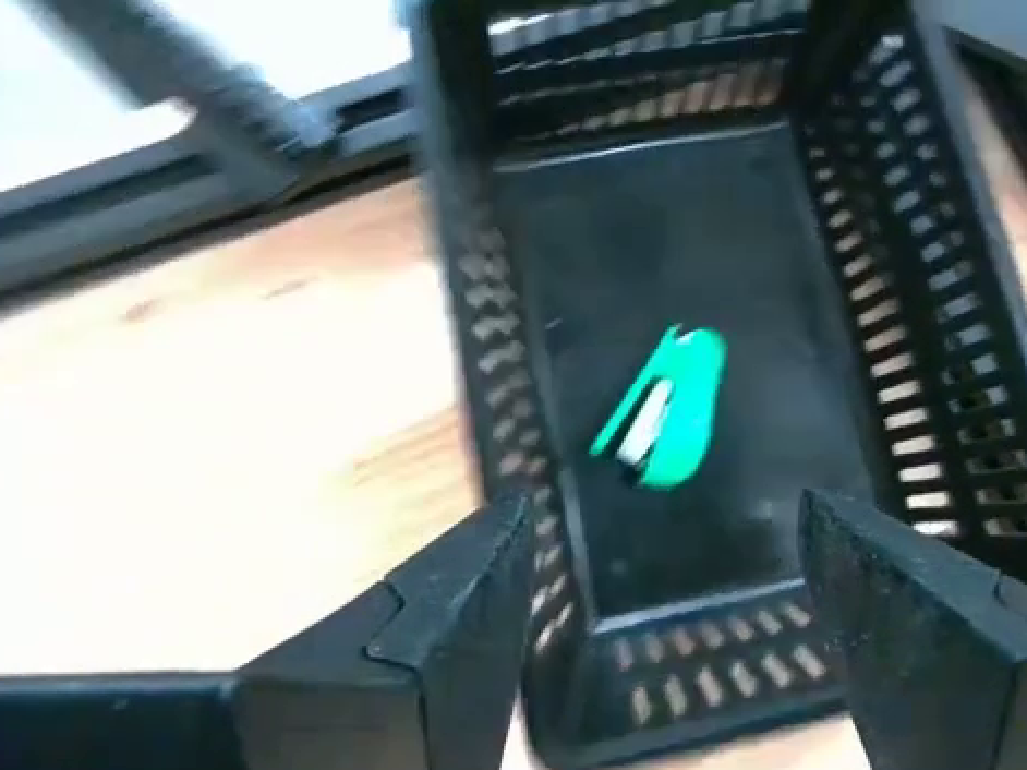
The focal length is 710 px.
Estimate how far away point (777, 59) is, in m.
0.183
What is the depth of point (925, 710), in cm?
7.3
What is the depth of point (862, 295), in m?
0.185
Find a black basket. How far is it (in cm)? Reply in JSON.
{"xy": [701, 160], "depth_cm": 19.6}
